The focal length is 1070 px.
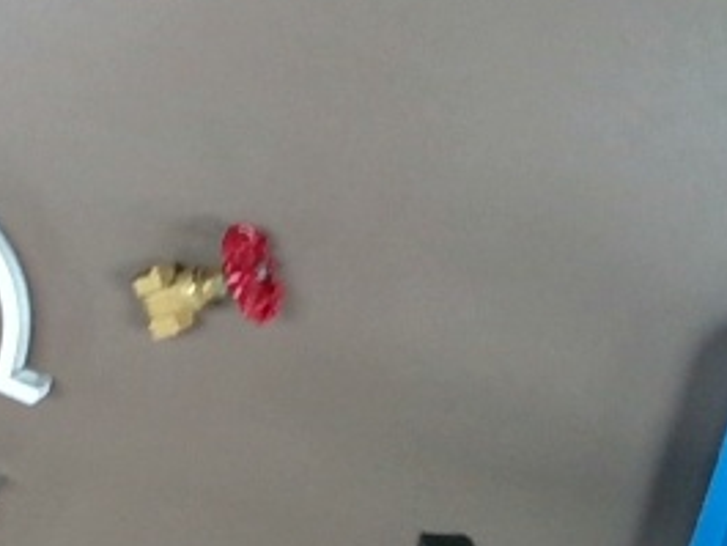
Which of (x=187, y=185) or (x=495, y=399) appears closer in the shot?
(x=187, y=185)

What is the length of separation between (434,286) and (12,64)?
0.833ft

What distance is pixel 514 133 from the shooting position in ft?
1.880

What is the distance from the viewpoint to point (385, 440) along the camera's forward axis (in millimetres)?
598

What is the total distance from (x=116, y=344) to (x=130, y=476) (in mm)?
75

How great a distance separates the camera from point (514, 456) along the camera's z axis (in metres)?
0.608

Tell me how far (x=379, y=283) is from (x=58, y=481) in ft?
0.685

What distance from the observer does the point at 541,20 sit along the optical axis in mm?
563

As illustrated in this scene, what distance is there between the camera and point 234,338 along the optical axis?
0.578 meters

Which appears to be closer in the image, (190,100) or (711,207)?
(190,100)

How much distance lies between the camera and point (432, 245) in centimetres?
58.0

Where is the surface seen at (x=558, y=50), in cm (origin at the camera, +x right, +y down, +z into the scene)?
(9.9, -11.5, 56.7)

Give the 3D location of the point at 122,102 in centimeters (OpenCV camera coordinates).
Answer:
(-12.7, -9.0, 54.6)

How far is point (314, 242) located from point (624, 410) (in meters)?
0.189

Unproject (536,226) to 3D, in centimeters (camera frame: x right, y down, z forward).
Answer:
(8.8, -2.5, 58.4)

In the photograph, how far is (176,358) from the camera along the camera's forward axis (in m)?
0.577

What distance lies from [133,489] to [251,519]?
0.067m

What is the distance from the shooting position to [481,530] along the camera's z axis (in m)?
0.615

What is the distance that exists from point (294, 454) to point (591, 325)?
0.566 feet

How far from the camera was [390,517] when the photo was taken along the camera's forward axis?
60.7cm

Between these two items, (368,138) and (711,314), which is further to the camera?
(711,314)
